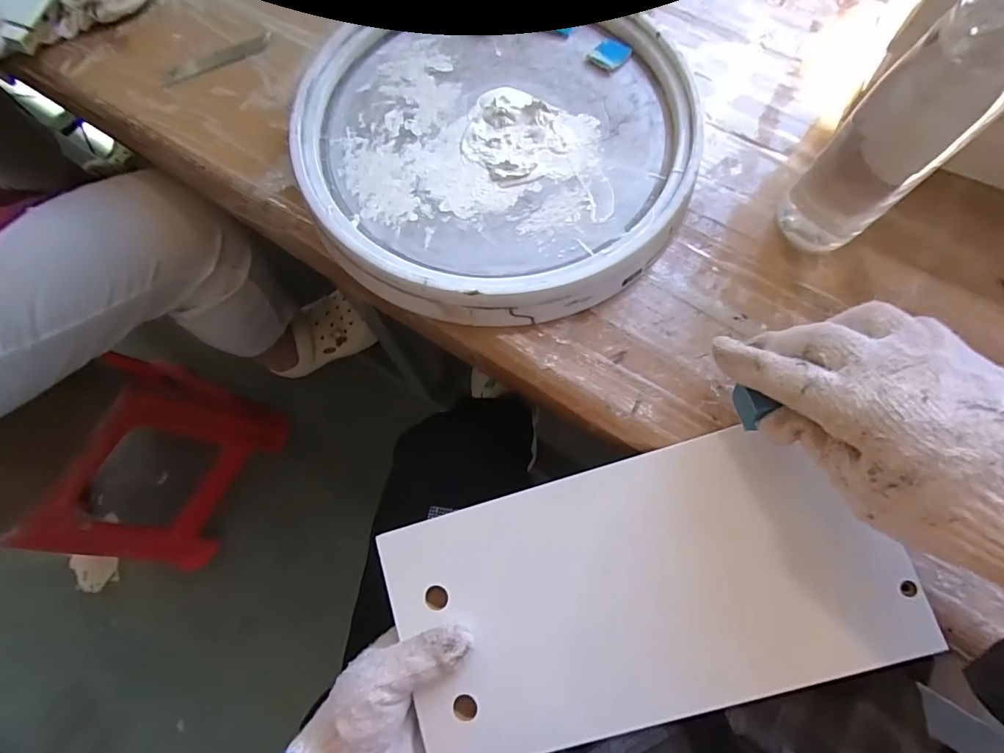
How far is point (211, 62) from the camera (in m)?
0.41
